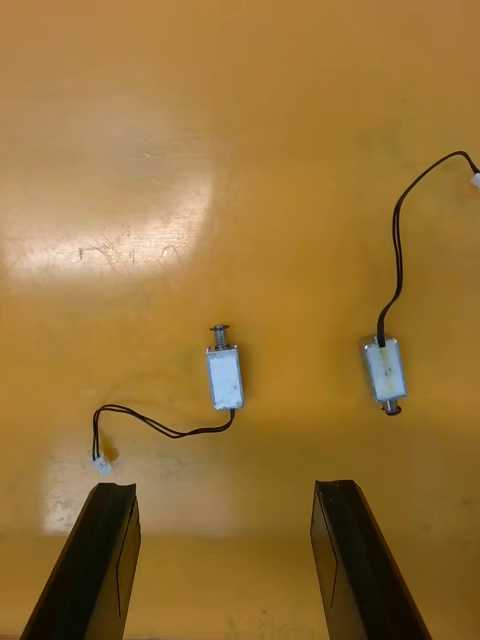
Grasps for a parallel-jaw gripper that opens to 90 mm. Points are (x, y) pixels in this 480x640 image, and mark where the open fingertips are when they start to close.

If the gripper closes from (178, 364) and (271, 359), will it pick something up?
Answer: Yes

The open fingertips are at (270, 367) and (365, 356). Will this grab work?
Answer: No

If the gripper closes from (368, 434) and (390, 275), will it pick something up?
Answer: No

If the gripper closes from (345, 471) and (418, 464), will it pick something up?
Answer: No

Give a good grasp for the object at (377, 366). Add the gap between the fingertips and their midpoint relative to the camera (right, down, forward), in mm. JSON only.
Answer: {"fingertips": [[326, 344], [427, 341]], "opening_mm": 35, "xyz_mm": [51, 11, 138]}

